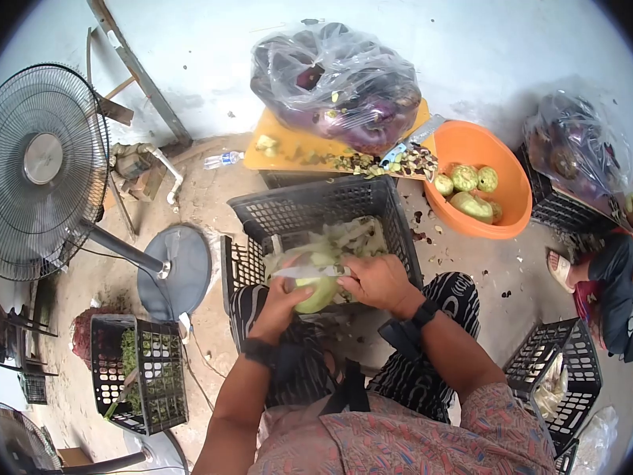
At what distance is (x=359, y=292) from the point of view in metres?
0.367

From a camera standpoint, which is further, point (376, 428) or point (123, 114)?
point (123, 114)

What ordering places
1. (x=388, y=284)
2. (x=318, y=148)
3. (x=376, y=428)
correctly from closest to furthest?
(x=376, y=428), (x=388, y=284), (x=318, y=148)

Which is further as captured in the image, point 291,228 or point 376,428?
point 291,228

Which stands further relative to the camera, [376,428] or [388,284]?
[388,284]

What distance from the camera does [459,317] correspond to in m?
0.331

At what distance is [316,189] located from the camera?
67.1cm

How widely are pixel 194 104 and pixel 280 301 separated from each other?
1.140m

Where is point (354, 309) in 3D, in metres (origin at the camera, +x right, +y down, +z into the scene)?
(0.124, 0.232, 0.762)

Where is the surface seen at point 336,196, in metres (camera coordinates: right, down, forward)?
(0.060, -0.121, 0.710)

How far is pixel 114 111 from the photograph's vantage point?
2.378 ft

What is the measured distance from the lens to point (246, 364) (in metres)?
0.337

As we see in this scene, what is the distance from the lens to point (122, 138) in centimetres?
116.5

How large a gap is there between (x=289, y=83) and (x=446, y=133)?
0.759m

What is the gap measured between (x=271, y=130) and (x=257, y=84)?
0.215m

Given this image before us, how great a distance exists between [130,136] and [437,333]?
1827mm

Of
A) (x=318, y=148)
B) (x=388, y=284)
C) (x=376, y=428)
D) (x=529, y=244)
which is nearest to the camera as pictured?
(x=376, y=428)

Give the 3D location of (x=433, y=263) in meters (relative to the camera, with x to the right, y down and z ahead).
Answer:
(0.423, 0.092, 0.808)

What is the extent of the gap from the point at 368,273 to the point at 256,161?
51.3cm

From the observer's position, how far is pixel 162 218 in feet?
3.420

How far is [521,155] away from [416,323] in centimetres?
113.1

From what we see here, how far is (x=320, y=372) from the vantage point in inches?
16.26

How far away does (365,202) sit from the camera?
2.554ft
